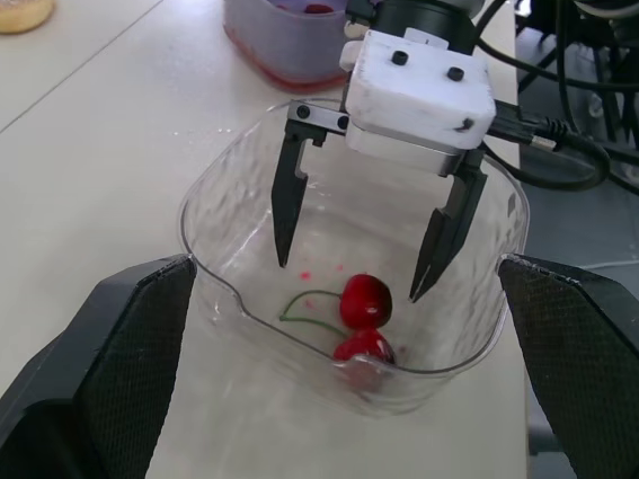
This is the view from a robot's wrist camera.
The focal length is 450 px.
The estimated distance from the surface at (447, 60) to the surface at (200, 65) is 309 mm.
Of the surface at (447, 60) and the surface at (354, 260), the camera is farther from the surface at (354, 260).
Of the two, the surface at (126, 79) and the surface at (560, 353), the one nearest the camera is the surface at (560, 353).
